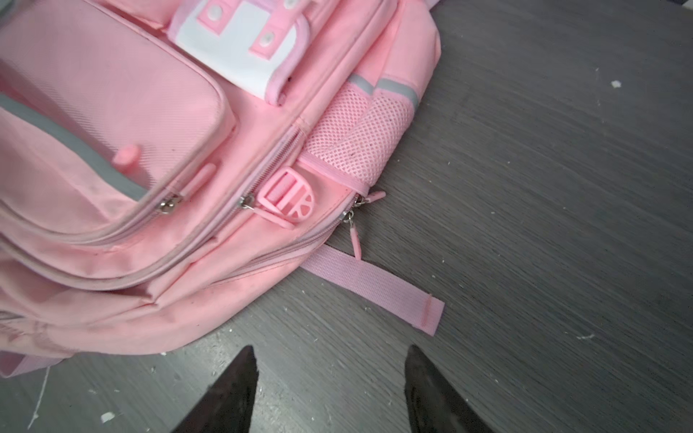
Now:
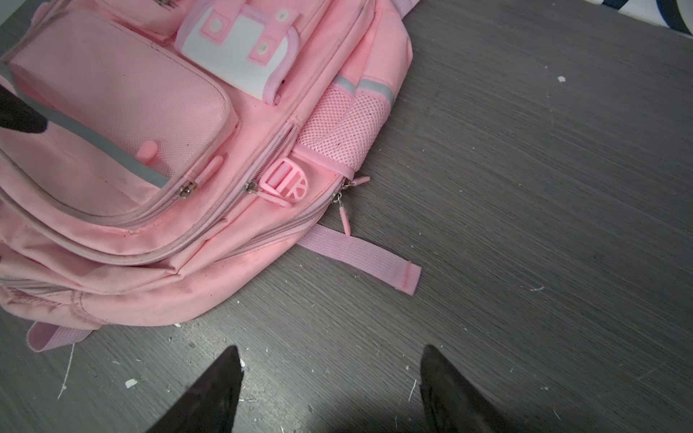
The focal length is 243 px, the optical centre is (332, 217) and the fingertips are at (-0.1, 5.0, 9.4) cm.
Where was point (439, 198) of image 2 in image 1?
[467, 220]
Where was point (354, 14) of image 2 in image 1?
[375, 2]
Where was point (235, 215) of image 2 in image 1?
[227, 234]
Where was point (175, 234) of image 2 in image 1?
[154, 255]
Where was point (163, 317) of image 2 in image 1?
[143, 347]
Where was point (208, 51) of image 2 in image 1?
[205, 41]
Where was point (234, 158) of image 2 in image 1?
[228, 167]
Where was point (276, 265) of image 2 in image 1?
[275, 290]
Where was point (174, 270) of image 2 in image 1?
[150, 298]
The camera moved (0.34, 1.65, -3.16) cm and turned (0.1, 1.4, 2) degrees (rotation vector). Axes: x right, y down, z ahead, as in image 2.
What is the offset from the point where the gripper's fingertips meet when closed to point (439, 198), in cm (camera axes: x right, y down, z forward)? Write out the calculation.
In image 1: (467, 220)
Lens distortion: small
Corrected for the turn = (467, 220) rotated by (-0.1, -1.4, -2) degrees = (459, 216)
Parallax in x = 459 - 439 = 20 px
Pixels from centre = 459 - 332 = 127 px
Depth = (focal length × move right - pixels from centre × move ahead) / parallax = (243 × 0.34 - 127 × (-3.16)) / 20 = (82.62 - (-401.32)) / 20 = 483.94 / 20 = 24.2 cm
Right of the camera = (x - centre x) × depth / focal length = (439 - 332) × 24.2 / 243 = 10.7 cm
Down from the camera = (y - centre y) × depth / focal length = (198 - 217) × 24.2 / 243 = -1.9 cm
From the fingertips = (right, down, depth) - fingertips = (10.7, -1.9, 24.2) - (-0.1, 5.0, 9.4) = (10.8, -6.9, 14.8) cm
Is that point where the fingertips would close? no
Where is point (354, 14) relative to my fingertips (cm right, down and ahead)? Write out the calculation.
In image 1: (375, 2)
Lens distortion: small
Corrected for the turn = (375, 2) rotated by (-0.1, -1.4, -2) degrees = (361, 2)
Parallax in y = 2 - 14 = -12 px
Pixels from centre = 2 - 217 = -215 px
Depth = (focal length × move down - pixels from centre × move ahead) / parallax = (243 × 1.65 - (-215) × (-3.16)) / (-12) = (400.95 - 679.4) / (-12) = -278.45 / (-12) = 23.2 cm
Right of the camera ≈ 2.1 cm
Down from the camera ≈ -18.2 cm
From the fingertips = (right, down, depth) - fingertips = (2.1, -18.2, 23.2) - (-0.1, 5.0, 9.4) = (2.2, -23.2, 13.8) cm
Is that point where the fingertips would close? no
